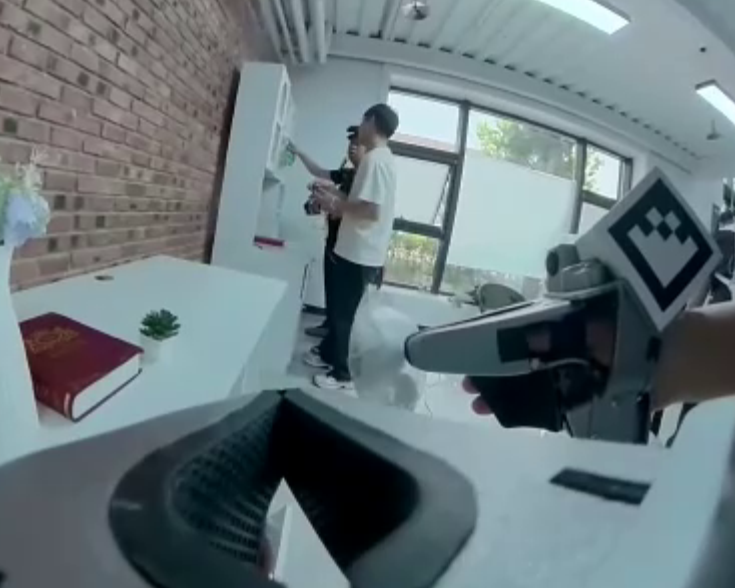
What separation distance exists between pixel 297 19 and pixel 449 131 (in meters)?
2.136

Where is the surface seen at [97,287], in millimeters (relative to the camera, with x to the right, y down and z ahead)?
(-741, 8, 629)

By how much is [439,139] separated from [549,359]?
364.5cm

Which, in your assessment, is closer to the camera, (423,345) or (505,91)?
(423,345)

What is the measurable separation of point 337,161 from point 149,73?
88.85 inches

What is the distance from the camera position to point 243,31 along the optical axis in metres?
1.372

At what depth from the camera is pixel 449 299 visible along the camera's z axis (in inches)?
138.59

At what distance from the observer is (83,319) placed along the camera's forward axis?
0.468m

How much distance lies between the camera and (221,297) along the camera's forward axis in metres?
0.881

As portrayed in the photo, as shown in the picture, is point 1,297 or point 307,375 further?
point 307,375

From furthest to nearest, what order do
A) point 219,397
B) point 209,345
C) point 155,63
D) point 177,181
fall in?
1. point 177,181
2. point 155,63
3. point 209,345
4. point 219,397

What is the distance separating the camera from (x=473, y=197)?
11.395 ft

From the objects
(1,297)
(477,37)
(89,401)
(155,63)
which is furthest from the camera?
(477,37)

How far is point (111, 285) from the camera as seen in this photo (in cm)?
67.4

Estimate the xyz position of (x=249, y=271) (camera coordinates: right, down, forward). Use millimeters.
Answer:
(-708, -129, 1735)

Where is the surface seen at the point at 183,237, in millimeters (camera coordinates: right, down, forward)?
(-936, -279, 1338)

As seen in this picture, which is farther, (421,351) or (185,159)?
(185,159)

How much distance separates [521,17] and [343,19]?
161.1 centimetres

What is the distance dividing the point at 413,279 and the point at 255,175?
2.367m

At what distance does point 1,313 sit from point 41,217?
103 mm

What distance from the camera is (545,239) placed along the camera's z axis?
3.757 metres

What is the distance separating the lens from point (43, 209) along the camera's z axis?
0.177 metres

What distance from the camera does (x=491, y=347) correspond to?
7.25 inches
